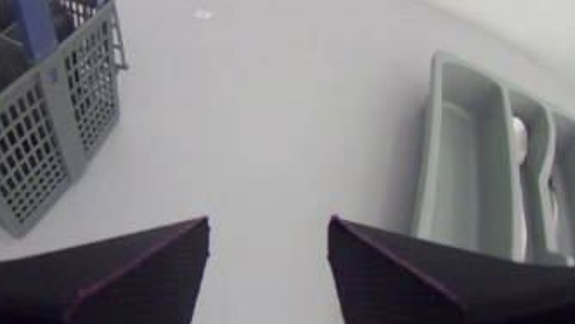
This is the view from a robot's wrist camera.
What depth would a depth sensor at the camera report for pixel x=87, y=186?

27.4 centimetres.

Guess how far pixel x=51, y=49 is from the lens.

18.1 centimetres.

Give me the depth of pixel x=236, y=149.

32.8 centimetres.

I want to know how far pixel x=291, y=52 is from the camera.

42.9 centimetres.

